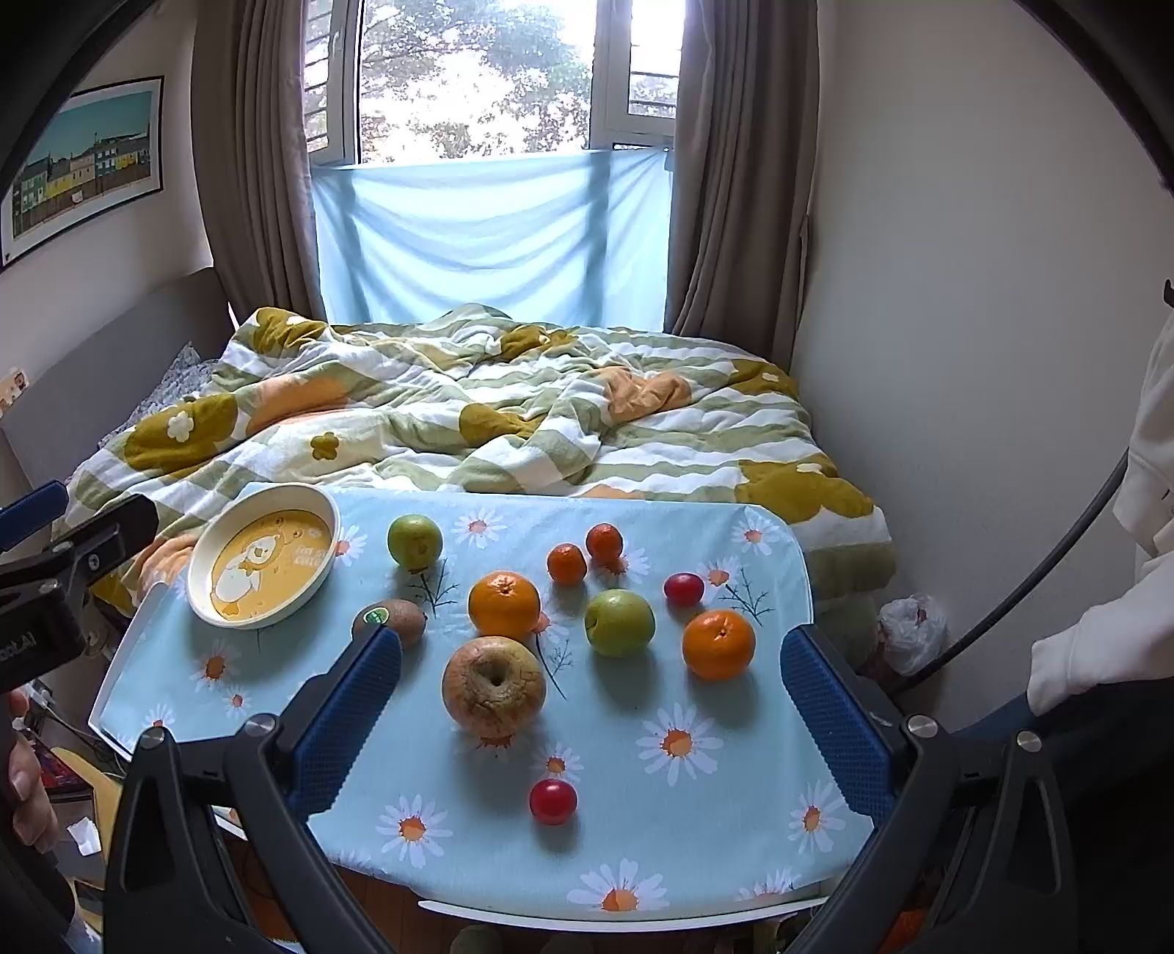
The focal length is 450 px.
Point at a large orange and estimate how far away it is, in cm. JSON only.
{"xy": [505, 606], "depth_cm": 33.3}
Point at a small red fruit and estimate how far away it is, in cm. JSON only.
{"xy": [552, 800], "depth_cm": 23.9}
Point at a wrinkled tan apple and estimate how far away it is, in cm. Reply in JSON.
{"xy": [494, 687], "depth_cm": 27.4}
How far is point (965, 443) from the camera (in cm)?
58.3
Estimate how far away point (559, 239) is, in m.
1.371
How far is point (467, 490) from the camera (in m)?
0.659
